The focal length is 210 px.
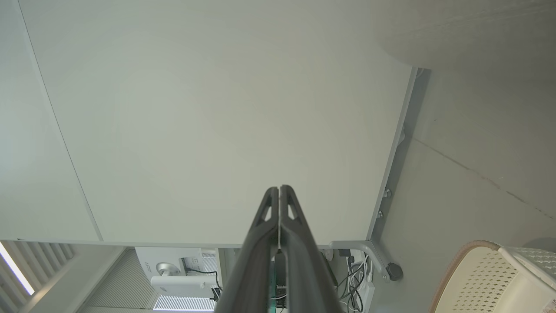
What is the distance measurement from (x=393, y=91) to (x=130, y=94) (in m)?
0.744

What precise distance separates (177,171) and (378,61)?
0.687 metres

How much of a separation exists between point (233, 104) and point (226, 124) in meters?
0.064

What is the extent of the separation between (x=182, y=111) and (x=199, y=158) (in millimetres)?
156

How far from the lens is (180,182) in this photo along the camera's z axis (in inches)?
28.44

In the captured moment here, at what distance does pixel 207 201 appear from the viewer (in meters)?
0.754

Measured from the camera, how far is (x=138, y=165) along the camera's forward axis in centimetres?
69.4

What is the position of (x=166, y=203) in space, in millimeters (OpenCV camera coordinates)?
(-389, 167, 758)

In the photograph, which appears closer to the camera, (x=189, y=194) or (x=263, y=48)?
(x=263, y=48)

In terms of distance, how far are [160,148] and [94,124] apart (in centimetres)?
20.2

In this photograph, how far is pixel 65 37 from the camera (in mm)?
531

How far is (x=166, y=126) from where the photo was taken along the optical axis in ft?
2.096

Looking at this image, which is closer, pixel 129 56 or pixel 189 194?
pixel 129 56

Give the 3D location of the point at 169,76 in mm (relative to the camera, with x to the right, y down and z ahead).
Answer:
(-290, -219, 578)

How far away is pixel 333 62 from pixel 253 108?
25.0 centimetres

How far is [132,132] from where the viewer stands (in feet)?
2.113

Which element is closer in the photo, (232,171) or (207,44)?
(207,44)

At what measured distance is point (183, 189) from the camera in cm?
73.5

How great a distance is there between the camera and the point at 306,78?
582mm

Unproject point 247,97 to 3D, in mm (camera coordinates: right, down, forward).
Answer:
(-80, -168, 604)

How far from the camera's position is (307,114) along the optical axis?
62.5 centimetres
